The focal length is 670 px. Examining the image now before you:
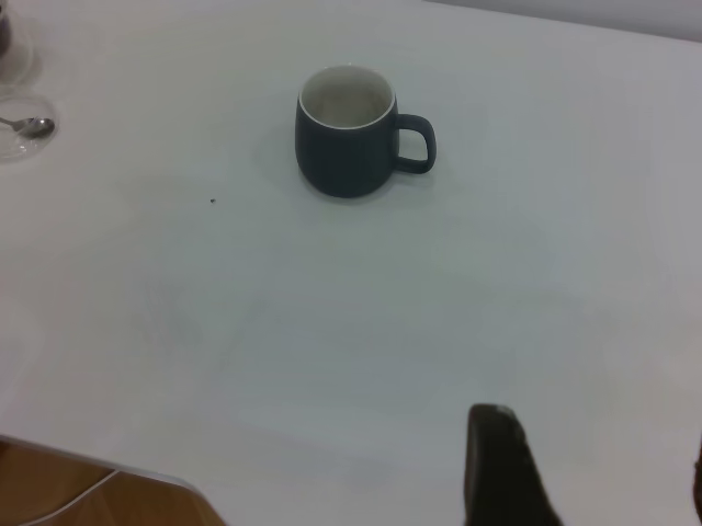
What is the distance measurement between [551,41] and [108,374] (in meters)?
0.547

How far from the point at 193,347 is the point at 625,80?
0.497 m

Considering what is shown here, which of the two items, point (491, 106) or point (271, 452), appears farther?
point (491, 106)

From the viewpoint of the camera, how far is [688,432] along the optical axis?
1.602 ft

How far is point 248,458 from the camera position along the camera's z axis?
47.9cm

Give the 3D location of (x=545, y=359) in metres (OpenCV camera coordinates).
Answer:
(0.155, 0.071, 0.518)

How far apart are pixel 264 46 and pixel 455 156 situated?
0.241 meters

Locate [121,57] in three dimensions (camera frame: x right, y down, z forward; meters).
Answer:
(-0.232, -0.219, 0.697)

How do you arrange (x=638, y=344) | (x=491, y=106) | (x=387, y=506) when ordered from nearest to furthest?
1. (x=387, y=506)
2. (x=638, y=344)
3. (x=491, y=106)

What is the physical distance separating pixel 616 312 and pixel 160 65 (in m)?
0.499

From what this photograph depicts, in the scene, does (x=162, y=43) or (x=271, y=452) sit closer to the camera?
(x=271, y=452)

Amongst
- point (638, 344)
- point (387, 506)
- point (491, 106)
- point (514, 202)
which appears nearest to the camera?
point (387, 506)

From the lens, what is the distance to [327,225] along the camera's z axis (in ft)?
1.922

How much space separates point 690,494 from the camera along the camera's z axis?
46.5cm

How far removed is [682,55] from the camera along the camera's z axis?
0.696 m

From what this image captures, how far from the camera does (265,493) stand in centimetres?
46.6

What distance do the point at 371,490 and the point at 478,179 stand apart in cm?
29.7

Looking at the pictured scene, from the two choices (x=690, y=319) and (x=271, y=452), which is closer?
(x=271, y=452)

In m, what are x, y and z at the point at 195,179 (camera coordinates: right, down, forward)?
(-0.137, -0.082, 0.613)

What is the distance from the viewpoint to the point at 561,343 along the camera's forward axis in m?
0.525

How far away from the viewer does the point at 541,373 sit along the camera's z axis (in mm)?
512

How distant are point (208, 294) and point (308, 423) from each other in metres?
0.139

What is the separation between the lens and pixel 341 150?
0.546 m
